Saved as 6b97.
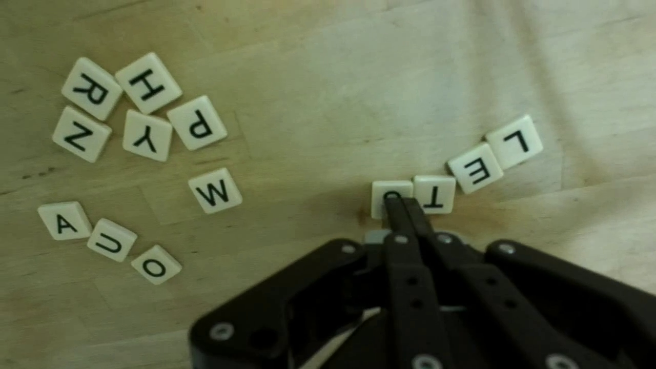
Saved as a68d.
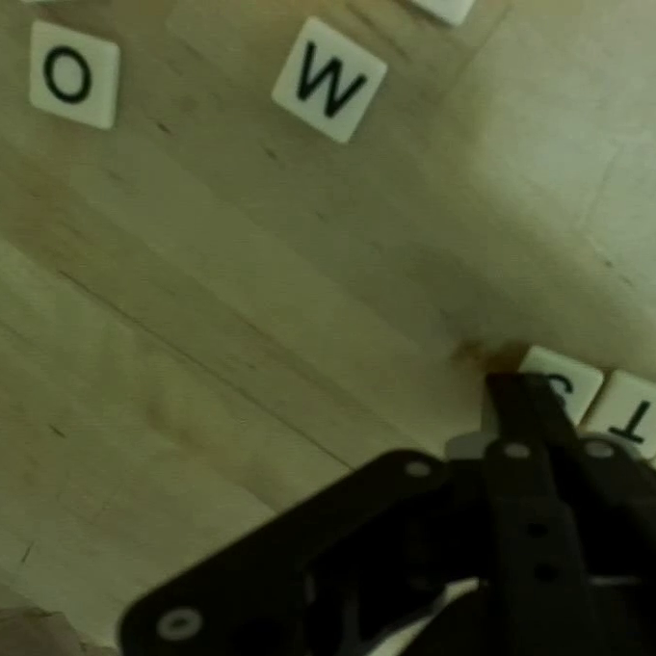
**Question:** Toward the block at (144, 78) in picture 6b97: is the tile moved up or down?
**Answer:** Up.

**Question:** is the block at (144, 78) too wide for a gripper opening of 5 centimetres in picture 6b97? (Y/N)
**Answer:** N.

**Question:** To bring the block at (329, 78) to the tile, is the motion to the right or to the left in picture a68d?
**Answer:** Right.

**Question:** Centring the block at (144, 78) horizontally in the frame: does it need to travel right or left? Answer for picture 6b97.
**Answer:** Right.

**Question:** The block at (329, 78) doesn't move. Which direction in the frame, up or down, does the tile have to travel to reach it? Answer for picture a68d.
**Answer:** Up.

